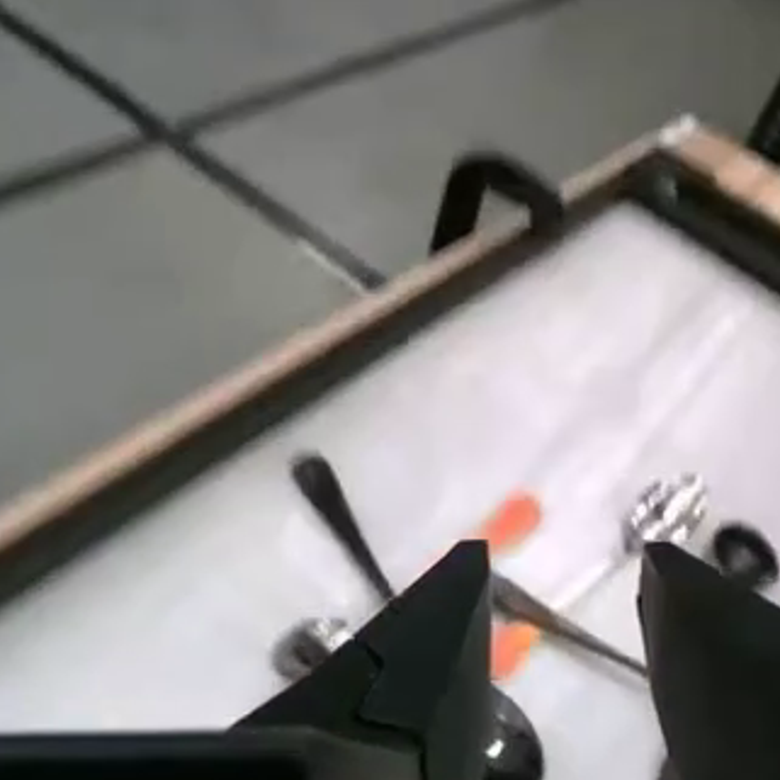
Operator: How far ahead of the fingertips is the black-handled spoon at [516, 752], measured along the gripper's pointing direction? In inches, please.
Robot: 6.5 inches
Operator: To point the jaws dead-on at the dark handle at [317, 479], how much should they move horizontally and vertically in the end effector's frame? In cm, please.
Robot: left: 10.2 centimetres, down: 10.2 centimetres
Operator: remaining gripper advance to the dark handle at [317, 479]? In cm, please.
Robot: 27.7 centimetres
